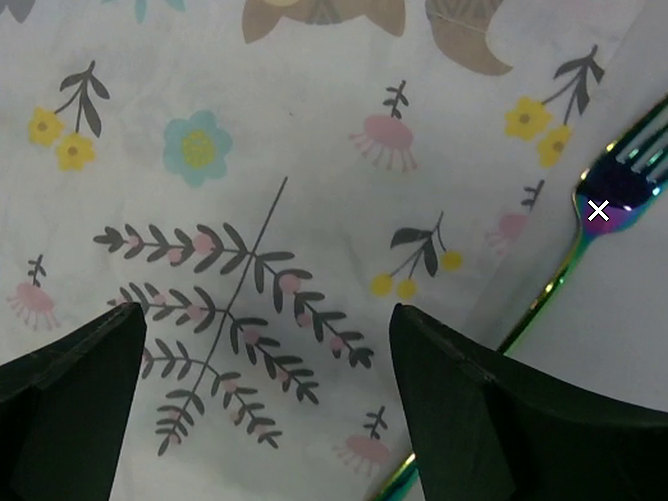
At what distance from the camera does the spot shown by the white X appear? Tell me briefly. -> Depth: 0.170 m.
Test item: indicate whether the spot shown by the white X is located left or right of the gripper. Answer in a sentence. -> For the spot shown by the white X, it's right.
